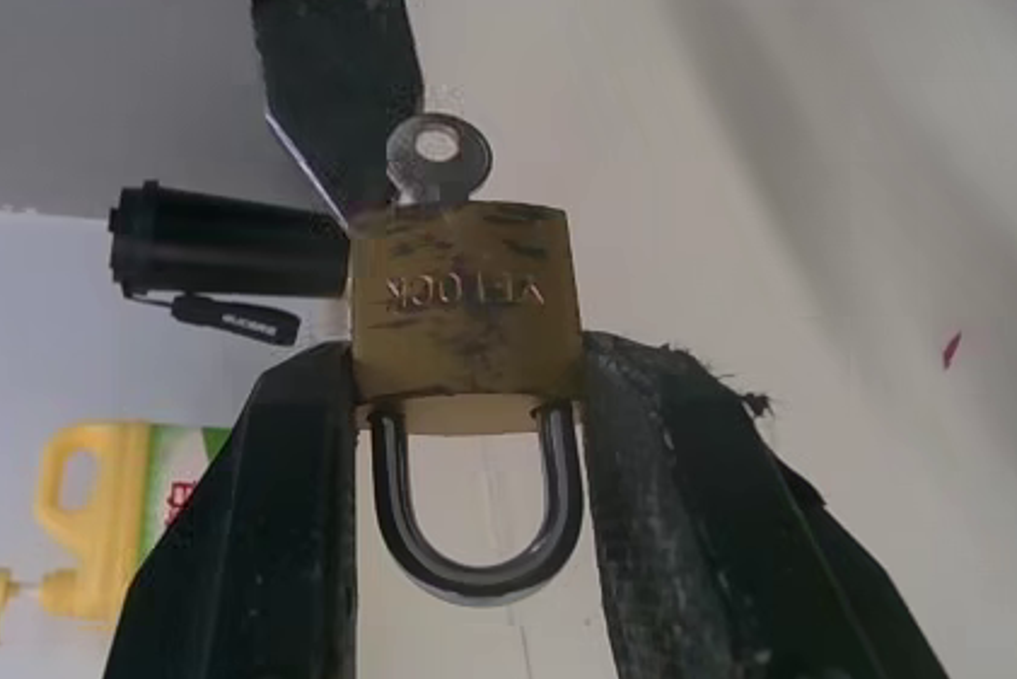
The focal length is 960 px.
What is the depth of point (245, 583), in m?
0.065
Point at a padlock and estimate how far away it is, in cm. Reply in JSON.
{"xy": [465, 300], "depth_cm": 9.6}
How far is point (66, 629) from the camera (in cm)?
71.9
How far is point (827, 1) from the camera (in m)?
0.212
